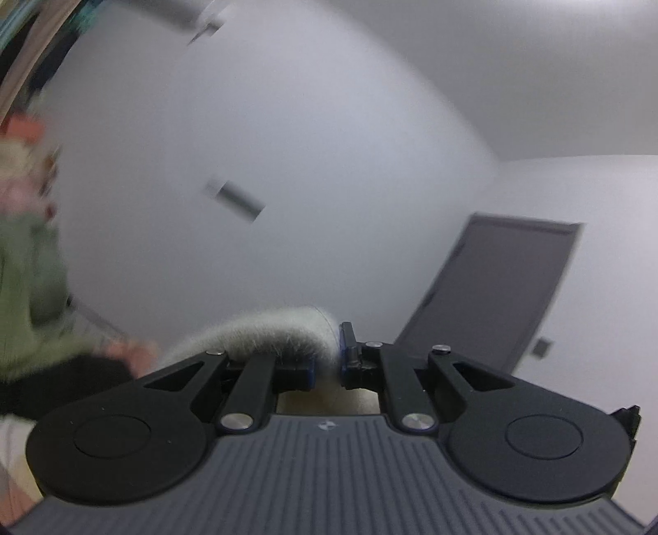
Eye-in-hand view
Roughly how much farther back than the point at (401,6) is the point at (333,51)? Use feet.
1.0
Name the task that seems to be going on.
Picking up or moving a fluffy, pale item.
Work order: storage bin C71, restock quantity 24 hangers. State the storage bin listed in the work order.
Bin C71
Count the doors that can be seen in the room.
There is one door in view.
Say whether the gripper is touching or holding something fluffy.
Yes, it appears so.
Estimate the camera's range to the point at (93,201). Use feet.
4.4
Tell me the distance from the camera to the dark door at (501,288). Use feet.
5.1
